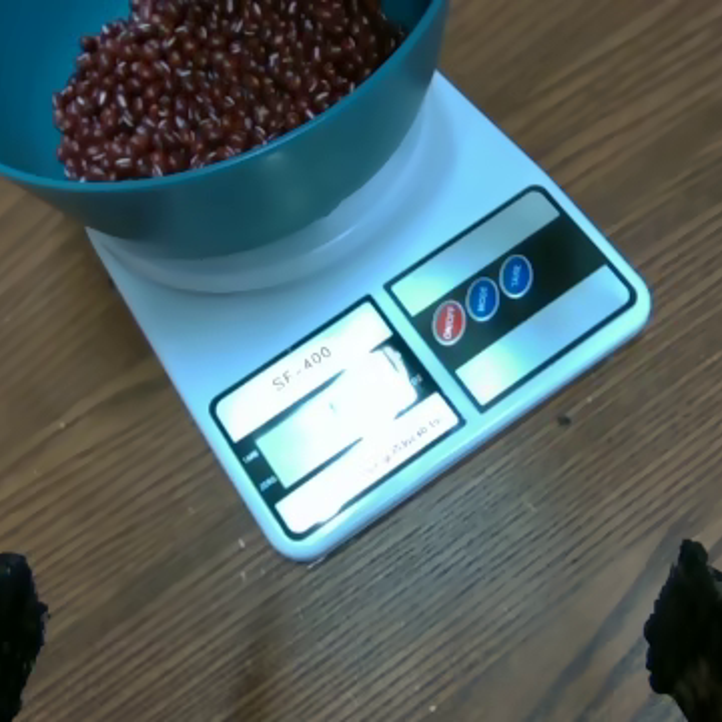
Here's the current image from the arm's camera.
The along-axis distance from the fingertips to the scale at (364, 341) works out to 133 mm.
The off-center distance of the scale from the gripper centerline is 2 mm to the right.
